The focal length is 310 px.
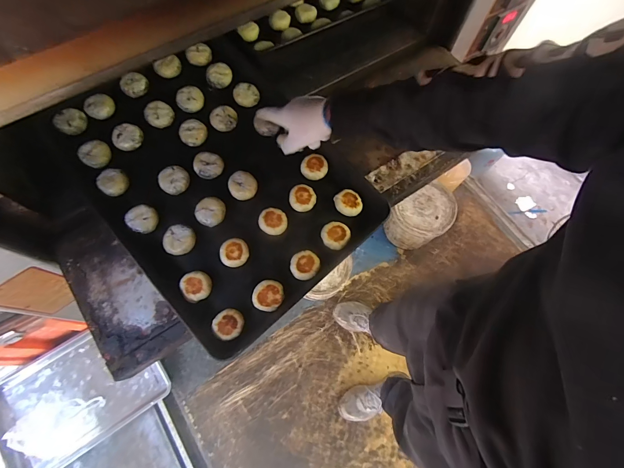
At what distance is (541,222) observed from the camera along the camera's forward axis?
2298 millimetres

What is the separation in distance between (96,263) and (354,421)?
1.02 metres

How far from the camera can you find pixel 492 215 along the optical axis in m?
1.49

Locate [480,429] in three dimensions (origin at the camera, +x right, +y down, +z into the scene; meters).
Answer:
(0.147, 0.169, 0.272)

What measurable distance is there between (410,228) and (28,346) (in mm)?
1447

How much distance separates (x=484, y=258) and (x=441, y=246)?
0.19 m

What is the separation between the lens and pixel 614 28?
0.26 metres

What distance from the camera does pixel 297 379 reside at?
1.21 metres

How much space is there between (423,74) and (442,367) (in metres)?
0.37

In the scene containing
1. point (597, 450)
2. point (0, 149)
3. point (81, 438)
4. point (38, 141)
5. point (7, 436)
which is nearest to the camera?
point (597, 450)

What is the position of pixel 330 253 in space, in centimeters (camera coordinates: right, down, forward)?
(3.4, 3.5, 56.9)

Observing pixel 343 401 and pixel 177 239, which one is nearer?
pixel 177 239

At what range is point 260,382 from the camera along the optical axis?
1.22 m

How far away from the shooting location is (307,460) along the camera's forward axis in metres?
1.13

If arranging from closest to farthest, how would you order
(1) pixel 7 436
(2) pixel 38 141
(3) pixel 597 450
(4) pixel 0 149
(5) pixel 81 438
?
1. (3) pixel 597 450
2. (4) pixel 0 149
3. (2) pixel 38 141
4. (1) pixel 7 436
5. (5) pixel 81 438

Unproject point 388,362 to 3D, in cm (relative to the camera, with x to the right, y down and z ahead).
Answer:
(30.4, 50.6, 123.5)

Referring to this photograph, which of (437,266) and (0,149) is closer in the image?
(0,149)

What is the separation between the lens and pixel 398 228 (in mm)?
1263

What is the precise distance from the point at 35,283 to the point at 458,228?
1.46 metres

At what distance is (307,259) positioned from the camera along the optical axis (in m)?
0.55

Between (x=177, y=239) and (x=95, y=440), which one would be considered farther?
(x=95, y=440)

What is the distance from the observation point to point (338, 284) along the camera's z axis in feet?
3.69

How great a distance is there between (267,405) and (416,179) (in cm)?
100.3
